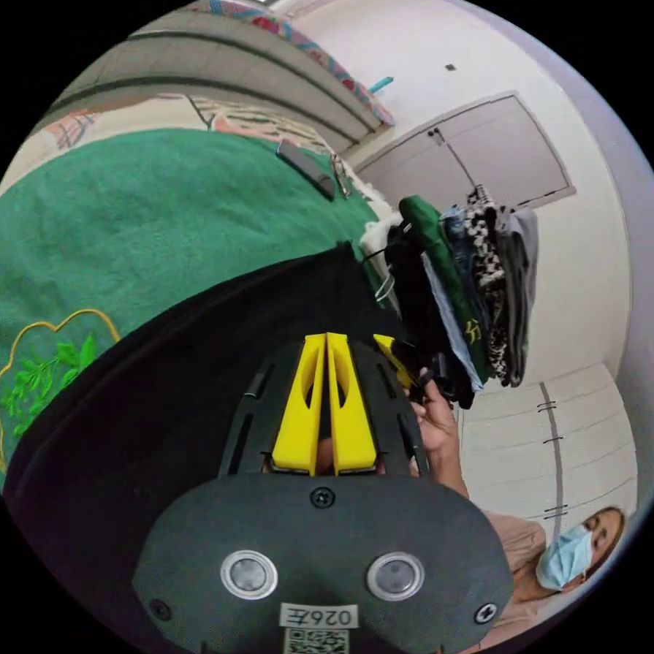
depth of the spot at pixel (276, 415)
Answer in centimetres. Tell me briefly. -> The camera is separated from the spot at pixel (276, 415) by 7.4 cm.
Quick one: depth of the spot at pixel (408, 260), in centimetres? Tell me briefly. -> Along the camera's viewing axis, the spot at pixel (408, 260) is 41.7 cm out.
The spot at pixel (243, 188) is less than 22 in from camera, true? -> yes
